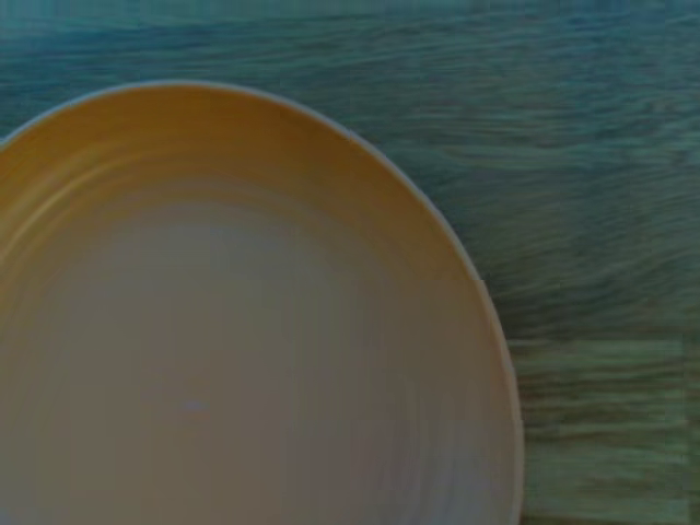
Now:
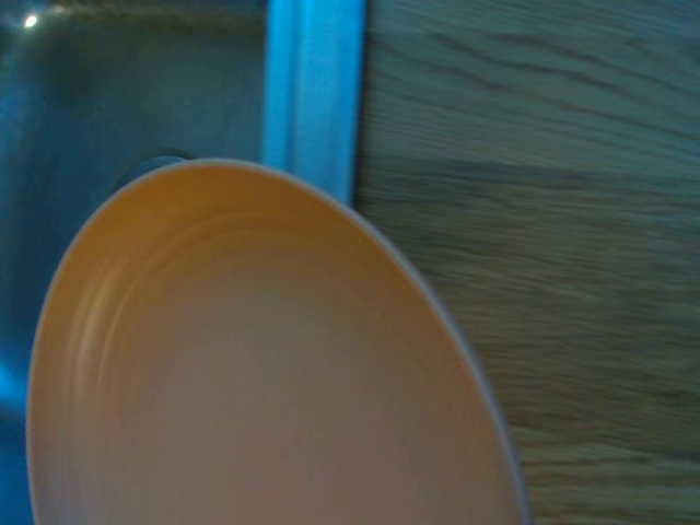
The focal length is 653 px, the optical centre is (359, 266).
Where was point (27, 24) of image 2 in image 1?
out of view
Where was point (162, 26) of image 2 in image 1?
out of view
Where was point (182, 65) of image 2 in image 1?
out of view
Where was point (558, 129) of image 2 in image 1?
out of view
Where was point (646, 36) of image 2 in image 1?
out of view
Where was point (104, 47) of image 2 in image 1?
out of view
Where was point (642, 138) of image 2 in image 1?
out of view
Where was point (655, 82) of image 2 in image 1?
out of view
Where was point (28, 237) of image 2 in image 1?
out of view
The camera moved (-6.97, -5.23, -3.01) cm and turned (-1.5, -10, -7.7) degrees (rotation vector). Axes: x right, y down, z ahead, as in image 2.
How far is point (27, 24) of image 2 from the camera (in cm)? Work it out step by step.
In image 1: out of view, so can't triangulate
Estimated depth ≈ 33.2 cm
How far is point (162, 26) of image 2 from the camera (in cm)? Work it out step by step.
In image 1: out of view, so can't triangulate
Estimated depth ≈ 30.7 cm
